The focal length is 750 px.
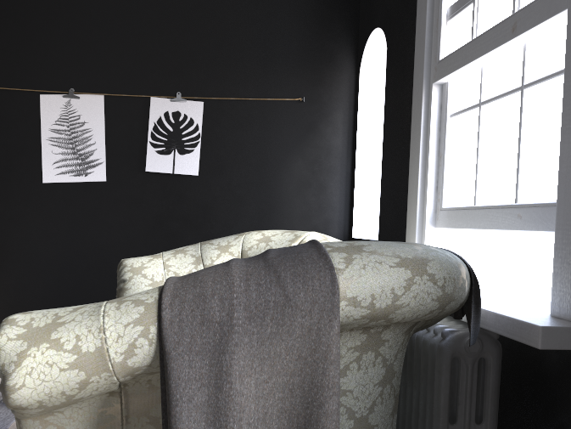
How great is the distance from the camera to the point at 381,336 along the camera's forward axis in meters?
1.96

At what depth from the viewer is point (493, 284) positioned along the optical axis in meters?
3.96

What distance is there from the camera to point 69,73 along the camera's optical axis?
19.0 feet

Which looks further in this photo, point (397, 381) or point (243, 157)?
point (243, 157)

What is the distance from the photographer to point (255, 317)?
5.38ft

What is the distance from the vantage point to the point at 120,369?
5.30 feet

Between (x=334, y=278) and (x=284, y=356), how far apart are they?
8.2 inches

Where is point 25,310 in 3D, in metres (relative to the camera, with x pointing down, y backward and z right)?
(0.73, -5.75, -1.98)

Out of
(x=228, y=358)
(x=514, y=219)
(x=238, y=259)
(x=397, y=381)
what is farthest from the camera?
(x=514, y=219)

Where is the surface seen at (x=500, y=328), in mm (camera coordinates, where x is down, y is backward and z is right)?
(363, -2366, 687)

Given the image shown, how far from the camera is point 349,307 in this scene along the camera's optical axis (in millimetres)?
1704

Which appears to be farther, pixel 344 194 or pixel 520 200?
pixel 344 194

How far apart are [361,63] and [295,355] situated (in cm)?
459

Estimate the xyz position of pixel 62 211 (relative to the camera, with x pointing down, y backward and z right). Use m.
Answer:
(-0.02, -5.79, -1.69)

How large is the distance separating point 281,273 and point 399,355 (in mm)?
603

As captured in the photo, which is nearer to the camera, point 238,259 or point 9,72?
point 238,259

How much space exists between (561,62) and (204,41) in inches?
148

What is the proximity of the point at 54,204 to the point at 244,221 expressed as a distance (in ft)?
4.73

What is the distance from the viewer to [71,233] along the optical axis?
580 cm

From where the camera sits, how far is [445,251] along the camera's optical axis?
2.00 meters

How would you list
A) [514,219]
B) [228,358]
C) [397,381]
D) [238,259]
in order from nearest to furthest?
[228,358] < [238,259] < [397,381] < [514,219]

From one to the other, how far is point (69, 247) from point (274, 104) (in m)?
1.93

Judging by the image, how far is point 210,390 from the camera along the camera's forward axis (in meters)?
1.61
